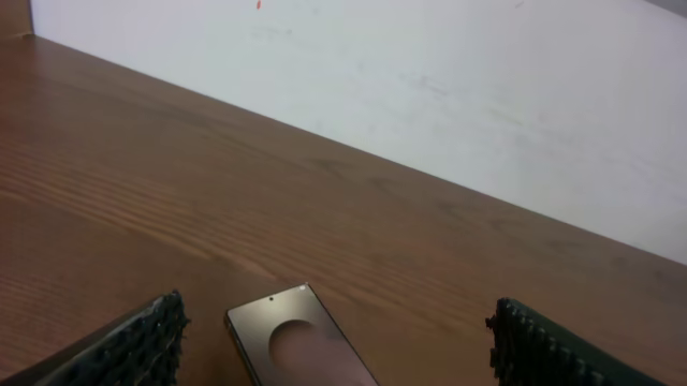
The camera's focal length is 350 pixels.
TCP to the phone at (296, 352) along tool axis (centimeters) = 10.5
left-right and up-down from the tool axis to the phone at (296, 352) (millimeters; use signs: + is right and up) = -35, -143
